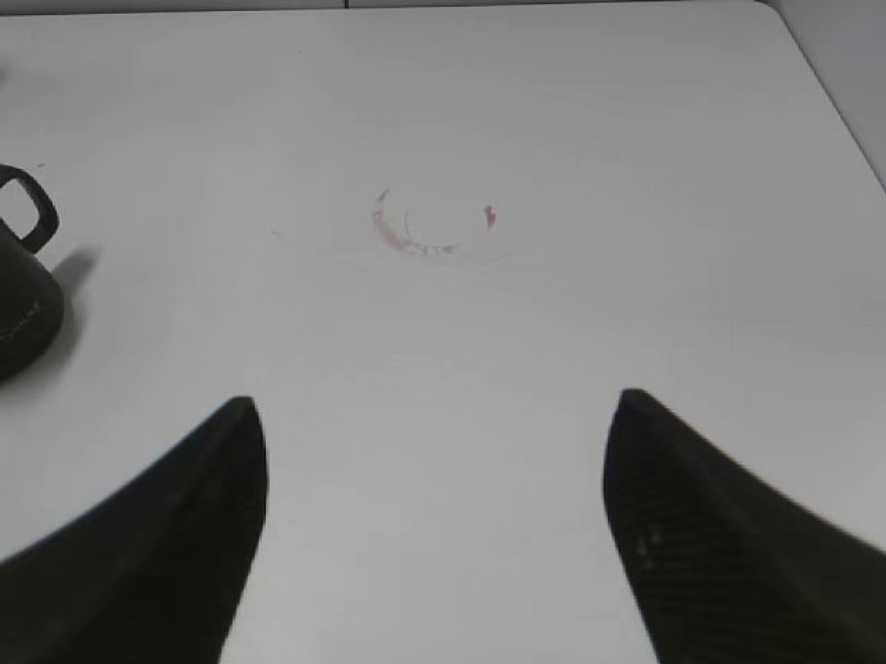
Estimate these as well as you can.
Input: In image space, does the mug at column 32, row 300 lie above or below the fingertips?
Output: above
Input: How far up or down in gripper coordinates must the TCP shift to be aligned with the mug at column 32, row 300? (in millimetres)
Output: 78 down
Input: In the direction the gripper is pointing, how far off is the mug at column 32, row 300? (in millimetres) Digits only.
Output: 247
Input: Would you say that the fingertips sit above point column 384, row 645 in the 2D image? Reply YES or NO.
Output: YES
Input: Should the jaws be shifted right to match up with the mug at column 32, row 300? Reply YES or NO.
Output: NO
